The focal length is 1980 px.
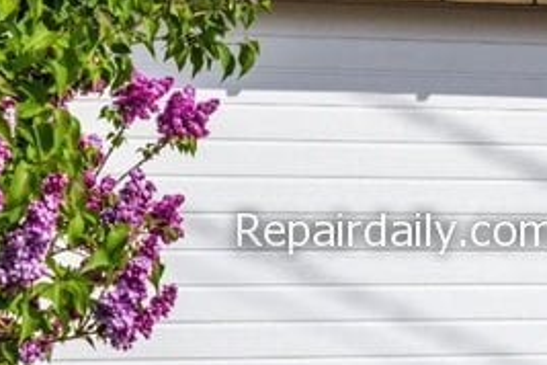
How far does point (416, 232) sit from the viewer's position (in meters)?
9.01

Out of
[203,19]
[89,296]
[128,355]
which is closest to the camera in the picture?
[89,296]

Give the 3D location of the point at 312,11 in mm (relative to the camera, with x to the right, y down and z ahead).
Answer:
(176, -770, 8947)

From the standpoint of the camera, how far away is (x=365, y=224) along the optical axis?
898 centimetres

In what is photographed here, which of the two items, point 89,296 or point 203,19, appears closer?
point 89,296

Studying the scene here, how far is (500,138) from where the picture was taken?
9.13 meters

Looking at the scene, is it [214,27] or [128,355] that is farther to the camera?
[128,355]

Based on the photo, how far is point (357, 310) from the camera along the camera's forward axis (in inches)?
353

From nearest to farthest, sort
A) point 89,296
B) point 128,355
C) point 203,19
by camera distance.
1. point 89,296
2. point 203,19
3. point 128,355

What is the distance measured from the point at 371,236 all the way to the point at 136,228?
15.7ft

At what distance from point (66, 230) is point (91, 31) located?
450 mm

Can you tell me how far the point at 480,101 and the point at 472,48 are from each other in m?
0.25

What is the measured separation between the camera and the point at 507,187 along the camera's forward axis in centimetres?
913

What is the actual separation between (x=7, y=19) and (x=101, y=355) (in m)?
4.94

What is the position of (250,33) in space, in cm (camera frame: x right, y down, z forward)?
(-10, -67, 891)

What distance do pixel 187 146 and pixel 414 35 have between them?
4.36m

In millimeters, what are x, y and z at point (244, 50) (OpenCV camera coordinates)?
(-71, -330, 4971)

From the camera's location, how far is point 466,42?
9.11 metres

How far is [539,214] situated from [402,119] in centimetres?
79

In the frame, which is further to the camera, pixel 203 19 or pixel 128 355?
pixel 128 355

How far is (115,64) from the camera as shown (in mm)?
4473

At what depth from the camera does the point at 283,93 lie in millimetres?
8931

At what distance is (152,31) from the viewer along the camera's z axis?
181 inches
